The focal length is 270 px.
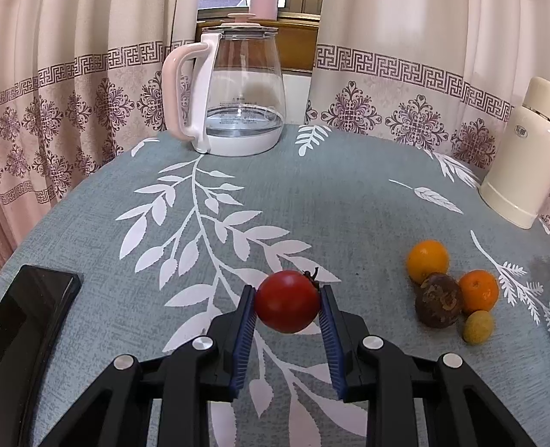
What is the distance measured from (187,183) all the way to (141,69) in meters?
0.383

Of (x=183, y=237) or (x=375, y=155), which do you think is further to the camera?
(x=375, y=155)

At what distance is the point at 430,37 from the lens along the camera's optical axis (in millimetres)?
370

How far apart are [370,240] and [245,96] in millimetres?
263

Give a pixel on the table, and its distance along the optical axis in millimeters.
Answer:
(331, 212), 264 millimeters

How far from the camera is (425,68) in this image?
0.413 meters

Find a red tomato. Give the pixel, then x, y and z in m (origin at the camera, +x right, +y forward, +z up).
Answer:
(287, 307), at (0.005, 0.108, -0.035)

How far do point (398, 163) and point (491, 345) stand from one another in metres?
0.315

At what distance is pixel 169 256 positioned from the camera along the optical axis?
7.83 inches

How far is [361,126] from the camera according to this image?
0.528 metres

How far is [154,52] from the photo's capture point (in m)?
0.427

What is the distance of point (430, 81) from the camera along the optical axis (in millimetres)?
424

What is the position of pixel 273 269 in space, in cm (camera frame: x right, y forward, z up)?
(-0.1, 20.1, -3.5)

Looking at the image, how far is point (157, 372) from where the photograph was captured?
69 mm

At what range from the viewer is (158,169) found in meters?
0.307

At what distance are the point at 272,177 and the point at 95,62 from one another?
559mm

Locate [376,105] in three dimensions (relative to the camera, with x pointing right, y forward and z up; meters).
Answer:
(0.212, 0.494, 0.251)

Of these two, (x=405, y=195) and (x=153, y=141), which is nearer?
(x=405, y=195)
